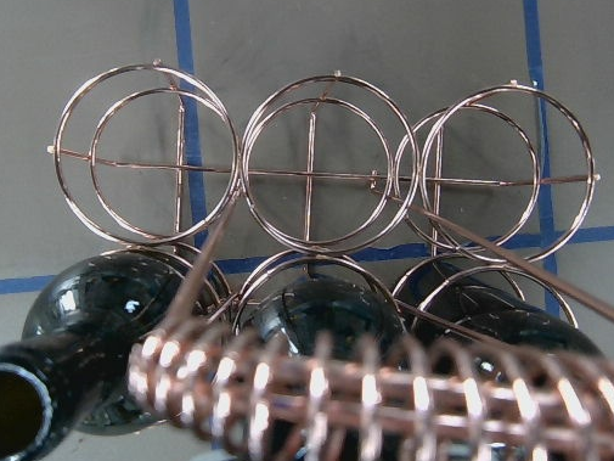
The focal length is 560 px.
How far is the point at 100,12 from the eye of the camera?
365 mm

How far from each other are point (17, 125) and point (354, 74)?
0.747 ft

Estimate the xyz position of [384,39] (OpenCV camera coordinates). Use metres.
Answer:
(0.053, -0.129, 0.378)

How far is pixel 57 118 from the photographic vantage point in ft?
1.208

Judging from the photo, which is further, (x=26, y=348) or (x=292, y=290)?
(x=292, y=290)

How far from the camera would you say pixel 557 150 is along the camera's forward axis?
389 mm

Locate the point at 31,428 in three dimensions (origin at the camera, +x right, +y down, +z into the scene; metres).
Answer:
(-0.063, 0.045, 0.127)

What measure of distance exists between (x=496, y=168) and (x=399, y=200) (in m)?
0.083

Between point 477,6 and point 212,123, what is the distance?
19.7cm

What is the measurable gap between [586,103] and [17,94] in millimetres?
386

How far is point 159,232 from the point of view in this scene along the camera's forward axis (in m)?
0.377

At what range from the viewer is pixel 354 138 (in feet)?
1.246

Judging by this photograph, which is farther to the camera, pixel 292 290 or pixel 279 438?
pixel 292 290

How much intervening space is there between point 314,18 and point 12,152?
0.220 meters

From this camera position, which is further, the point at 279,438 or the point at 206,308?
the point at 206,308

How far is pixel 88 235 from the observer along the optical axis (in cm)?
37.4

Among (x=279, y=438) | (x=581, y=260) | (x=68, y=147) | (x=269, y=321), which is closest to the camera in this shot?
(x=279, y=438)

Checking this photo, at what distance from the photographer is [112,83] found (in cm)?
36.9

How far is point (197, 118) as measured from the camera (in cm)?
37.3

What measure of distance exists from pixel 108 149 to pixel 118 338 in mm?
224

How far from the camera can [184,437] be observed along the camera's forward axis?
0.388m

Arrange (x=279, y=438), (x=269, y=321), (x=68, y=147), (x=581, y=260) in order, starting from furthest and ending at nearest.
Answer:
(x=581, y=260), (x=68, y=147), (x=269, y=321), (x=279, y=438)

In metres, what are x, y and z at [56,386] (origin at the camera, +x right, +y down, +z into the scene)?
(-0.058, 0.036, 0.130)
